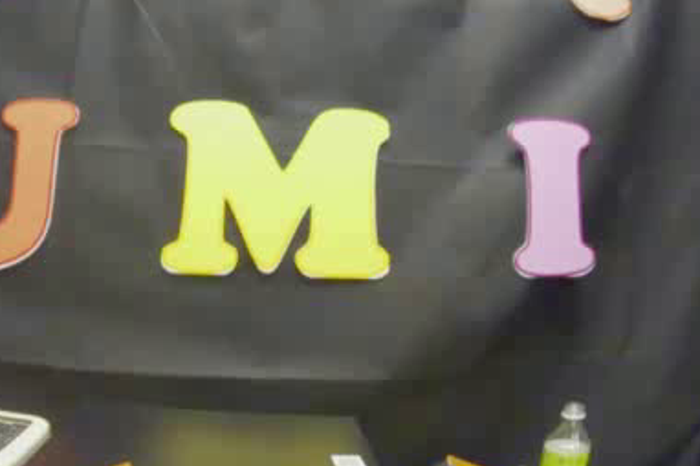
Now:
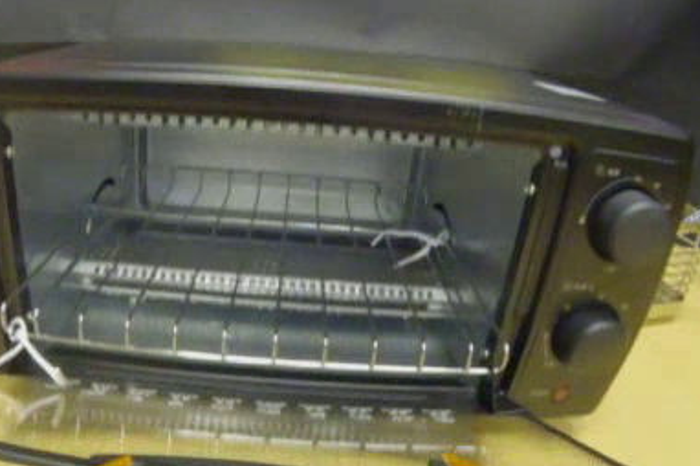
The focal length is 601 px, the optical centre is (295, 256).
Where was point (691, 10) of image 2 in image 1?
[537, 292]
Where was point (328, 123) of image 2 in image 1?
out of view
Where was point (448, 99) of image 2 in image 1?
out of view
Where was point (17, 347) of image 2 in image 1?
out of view
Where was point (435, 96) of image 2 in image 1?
out of view
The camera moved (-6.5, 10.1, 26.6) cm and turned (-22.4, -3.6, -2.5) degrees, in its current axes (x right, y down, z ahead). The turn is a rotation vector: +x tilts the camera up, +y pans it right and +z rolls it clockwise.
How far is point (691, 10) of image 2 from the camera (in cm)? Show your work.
In image 1: (537, 292)
Lens distortion: too large to triangulate
Estimated depth ~ 57.5 cm
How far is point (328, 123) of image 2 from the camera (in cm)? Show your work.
In image 1: out of view, so can't triangulate
Estimated depth ~ 21.5 cm
